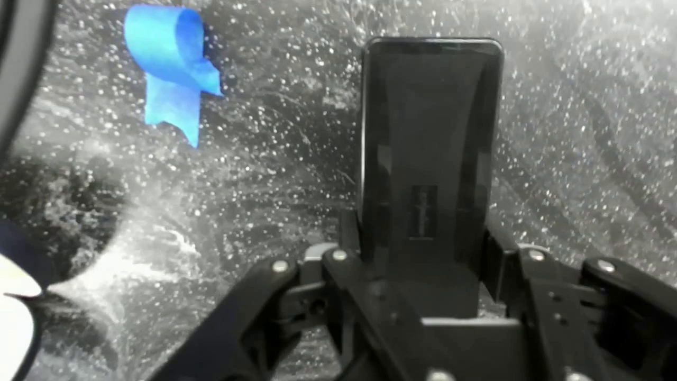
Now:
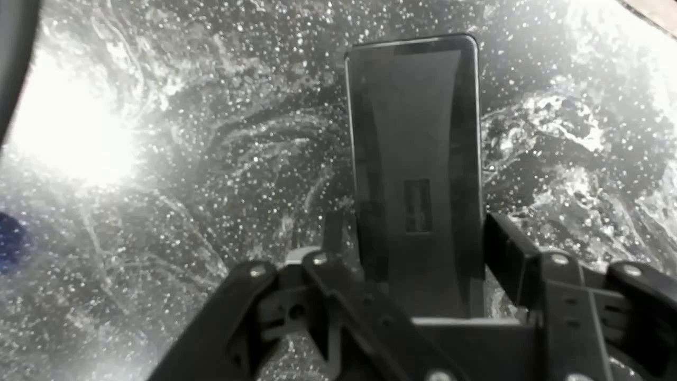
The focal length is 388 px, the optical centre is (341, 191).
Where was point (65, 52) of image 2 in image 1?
out of view
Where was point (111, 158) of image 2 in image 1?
out of view
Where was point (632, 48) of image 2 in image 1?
out of view
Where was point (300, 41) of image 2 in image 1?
out of view
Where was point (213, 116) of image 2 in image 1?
out of view
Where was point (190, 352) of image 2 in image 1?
on the gripper
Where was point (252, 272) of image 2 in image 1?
on the gripper
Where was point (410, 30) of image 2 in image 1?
out of view
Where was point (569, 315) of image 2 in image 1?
on the gripper
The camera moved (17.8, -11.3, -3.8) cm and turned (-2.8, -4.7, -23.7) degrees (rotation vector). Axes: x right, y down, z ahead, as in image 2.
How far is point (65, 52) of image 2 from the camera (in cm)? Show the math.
In image 1: out of view, so can't triangulate
Depth ≈ 18.5 cm
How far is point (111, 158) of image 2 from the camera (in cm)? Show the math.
In image 1: out of view, so can't triangulate
Depth ≈ 19.2 cm
